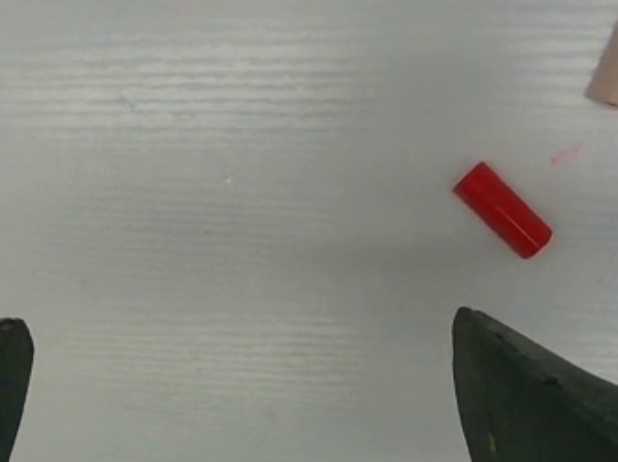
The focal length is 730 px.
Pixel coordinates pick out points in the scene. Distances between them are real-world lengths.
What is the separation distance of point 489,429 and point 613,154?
0.120 meters

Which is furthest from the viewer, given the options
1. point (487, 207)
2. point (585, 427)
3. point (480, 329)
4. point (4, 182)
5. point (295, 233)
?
point (4, 182)

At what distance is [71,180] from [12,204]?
0.088 feet

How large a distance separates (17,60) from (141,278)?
88mm

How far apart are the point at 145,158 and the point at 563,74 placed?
0.440 ft

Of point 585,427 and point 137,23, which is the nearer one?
point 585,427

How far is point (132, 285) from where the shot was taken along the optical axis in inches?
10.05

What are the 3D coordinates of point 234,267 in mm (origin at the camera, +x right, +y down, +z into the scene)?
(-26, 12, 246)

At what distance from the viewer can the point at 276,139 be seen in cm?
23.5

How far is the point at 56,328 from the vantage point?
0.869 ft

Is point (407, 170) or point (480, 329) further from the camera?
point (407, 170)

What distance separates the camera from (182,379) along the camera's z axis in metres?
0.257

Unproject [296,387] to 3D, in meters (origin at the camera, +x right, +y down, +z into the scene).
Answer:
(-0.004, 0.053, 0.248)

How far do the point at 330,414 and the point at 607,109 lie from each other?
0.129m

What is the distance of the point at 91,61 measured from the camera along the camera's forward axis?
245 millimetres

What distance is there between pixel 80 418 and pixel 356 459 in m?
0.104

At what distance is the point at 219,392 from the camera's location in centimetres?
25.5

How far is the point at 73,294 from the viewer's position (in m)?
0.261

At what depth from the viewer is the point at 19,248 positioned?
0.263 meters

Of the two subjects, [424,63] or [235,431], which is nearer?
[424,63]

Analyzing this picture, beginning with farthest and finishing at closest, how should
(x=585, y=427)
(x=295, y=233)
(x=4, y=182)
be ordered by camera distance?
(x=4, y=182) > (x=295, y=233) > (x=585, y=427)

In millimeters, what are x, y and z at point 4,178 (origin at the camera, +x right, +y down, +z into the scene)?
(-111, -19, 260)

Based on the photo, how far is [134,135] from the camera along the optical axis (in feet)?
0.806
